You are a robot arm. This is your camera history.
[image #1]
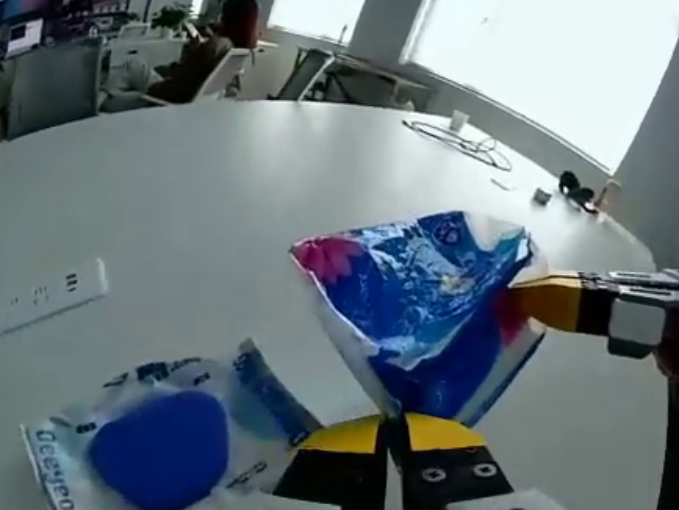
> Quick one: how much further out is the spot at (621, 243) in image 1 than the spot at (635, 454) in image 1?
Around 66.2 centimeters deeper.
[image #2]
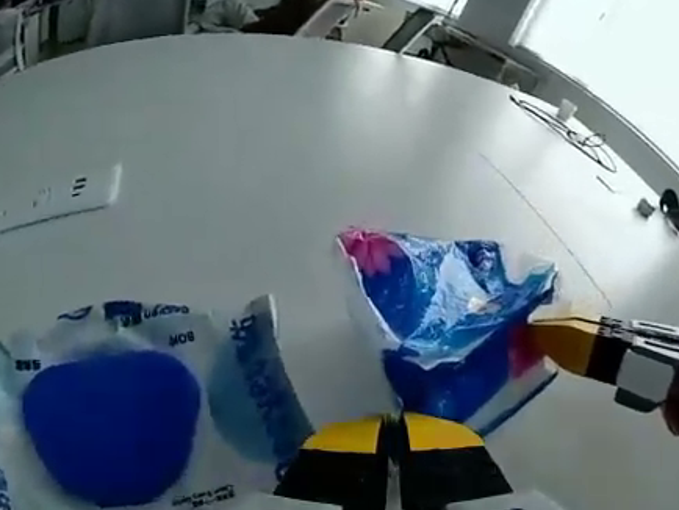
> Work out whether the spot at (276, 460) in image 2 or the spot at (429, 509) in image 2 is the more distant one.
The spot at (276, 460) in image 2 lies farther out.
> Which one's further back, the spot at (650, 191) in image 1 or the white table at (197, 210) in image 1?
The spot at (650, 191) in image 1 is further.
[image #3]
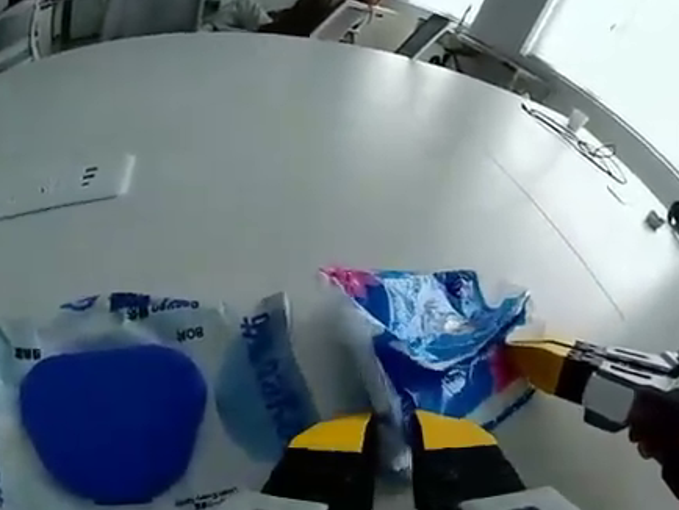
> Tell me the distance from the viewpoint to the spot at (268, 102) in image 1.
Depth: 90.3 centimeters.
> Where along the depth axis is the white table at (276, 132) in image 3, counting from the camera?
I'd estimate 33.2 centimeters.
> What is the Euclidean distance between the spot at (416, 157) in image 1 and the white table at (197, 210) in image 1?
~59.3 centimeters
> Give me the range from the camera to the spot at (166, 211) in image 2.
Somewhere near 23.1 centimeters.
